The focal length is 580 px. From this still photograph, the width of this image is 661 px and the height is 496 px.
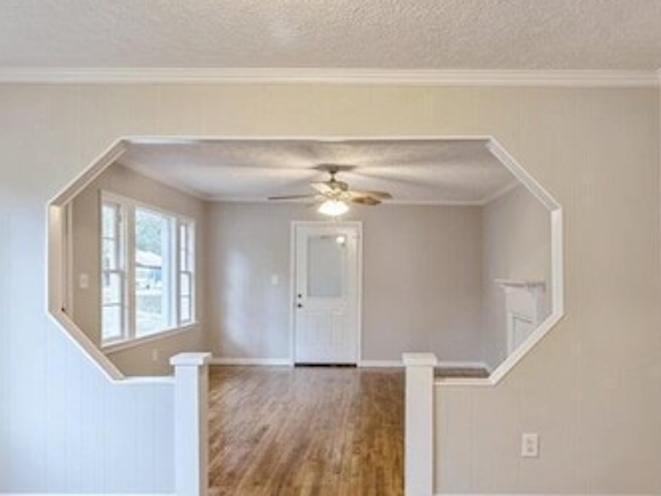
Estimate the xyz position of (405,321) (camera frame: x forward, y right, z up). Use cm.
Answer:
(808, 106, -105)

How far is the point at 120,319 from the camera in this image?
5495mm

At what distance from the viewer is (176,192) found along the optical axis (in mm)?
7155

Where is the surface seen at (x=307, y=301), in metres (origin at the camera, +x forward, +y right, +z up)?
(8.23, -0.30, -0.78)

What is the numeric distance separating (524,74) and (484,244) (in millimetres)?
4900

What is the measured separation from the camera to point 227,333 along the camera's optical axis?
326 inches

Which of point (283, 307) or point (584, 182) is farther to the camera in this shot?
point (283, 307)

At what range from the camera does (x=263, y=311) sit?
8.29m

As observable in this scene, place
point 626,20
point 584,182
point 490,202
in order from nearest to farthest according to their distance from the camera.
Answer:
point 626,20 → point 584,182 → point 490,202

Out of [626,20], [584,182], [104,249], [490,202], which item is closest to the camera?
[626,20]

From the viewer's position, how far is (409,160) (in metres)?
5.38

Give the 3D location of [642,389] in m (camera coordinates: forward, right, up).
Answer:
(3.04, 1.71, -0.78)

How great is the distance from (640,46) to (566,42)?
14.8 inches

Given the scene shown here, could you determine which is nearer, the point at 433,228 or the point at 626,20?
the point at 626,20

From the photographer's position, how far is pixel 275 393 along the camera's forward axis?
248 inches

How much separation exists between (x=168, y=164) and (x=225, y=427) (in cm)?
253

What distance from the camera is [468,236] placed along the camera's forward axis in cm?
807

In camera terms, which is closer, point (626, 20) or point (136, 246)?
point (626, 20)

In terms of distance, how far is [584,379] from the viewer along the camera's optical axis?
3070 millimetres

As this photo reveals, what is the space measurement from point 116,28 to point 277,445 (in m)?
2.98

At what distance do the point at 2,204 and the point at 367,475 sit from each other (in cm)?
265

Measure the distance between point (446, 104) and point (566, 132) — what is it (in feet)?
2.21

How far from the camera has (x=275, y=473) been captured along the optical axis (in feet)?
12.2
